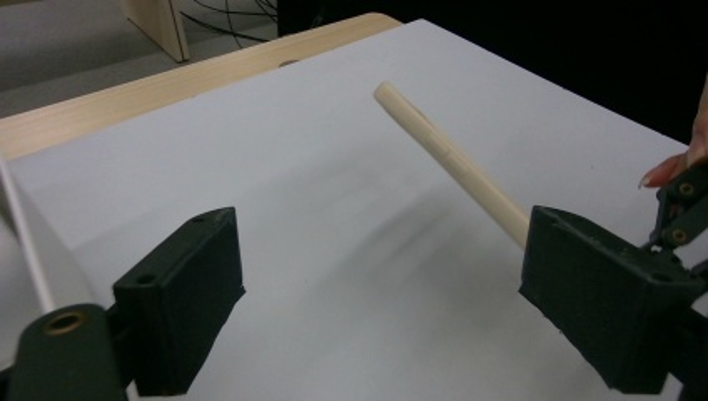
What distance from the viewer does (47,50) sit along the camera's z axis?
1.545 m

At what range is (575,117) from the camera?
1.443ft

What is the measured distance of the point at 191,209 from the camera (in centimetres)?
28.6

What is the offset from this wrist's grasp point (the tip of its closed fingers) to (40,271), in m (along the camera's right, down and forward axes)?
(-0.127, 0.019, 0.021)

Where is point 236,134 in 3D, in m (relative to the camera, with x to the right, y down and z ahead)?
(-0.114, -0.065, 0.353)

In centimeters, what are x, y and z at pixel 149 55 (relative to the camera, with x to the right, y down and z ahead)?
(-91.4, -64.9, 161.0)

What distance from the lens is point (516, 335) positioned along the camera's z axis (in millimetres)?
251

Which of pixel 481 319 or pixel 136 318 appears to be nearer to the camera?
pixel 136 318

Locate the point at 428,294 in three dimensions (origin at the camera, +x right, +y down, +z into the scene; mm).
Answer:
(54, 68, 263)

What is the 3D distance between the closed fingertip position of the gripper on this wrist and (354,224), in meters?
0.184

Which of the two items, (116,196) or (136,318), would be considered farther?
(116,196)

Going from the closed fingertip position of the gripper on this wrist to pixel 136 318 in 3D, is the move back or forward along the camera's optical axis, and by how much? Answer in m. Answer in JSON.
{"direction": "back", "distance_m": 0.048}

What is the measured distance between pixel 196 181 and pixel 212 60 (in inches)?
9.55

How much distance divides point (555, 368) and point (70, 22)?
2315 millimetres

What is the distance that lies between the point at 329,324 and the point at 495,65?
1.430 ft

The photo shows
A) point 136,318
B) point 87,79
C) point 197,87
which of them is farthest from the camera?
point 87,79

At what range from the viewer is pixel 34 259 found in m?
0.138

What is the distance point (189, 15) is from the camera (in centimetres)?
185.8

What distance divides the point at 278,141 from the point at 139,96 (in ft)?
0.626

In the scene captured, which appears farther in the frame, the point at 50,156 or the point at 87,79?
the point at 87,79

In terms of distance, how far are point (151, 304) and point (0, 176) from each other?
0.167 meters

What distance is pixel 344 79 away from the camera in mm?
441

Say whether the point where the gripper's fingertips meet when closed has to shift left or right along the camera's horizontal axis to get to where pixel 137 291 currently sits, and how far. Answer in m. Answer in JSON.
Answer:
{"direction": "left", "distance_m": 0.048}

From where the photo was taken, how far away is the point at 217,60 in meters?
0.475

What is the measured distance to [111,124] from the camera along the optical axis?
37.4 cm

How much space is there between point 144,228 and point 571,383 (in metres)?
0.317

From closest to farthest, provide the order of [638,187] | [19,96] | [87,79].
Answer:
1. [638,187]
2. [19,96]
3. [87,79]
